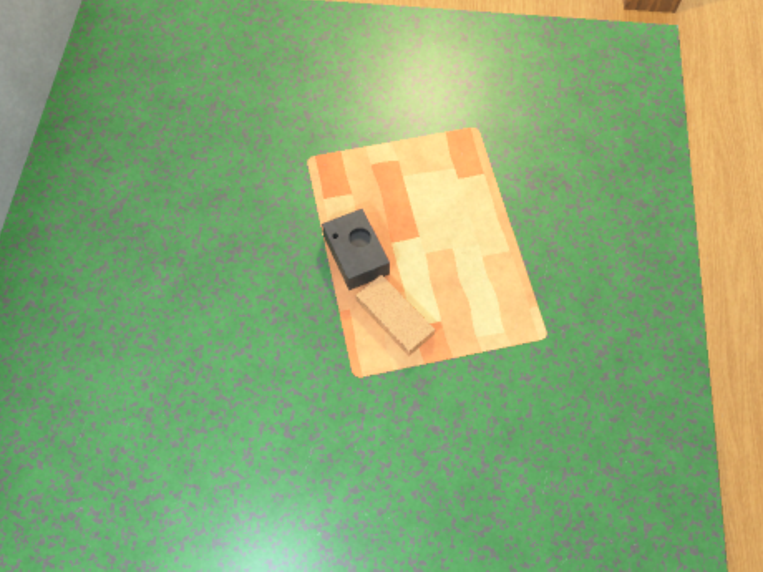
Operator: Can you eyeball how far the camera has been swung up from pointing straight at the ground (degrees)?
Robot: 25°
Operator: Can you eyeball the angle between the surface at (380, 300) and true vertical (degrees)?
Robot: 90°
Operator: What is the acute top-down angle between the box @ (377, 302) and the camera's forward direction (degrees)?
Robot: 42°
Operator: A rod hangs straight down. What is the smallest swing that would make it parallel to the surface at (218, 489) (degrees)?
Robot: 90°
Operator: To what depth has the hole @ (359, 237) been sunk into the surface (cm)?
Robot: 1.2 cm
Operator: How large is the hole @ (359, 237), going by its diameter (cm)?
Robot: 3.4 cm
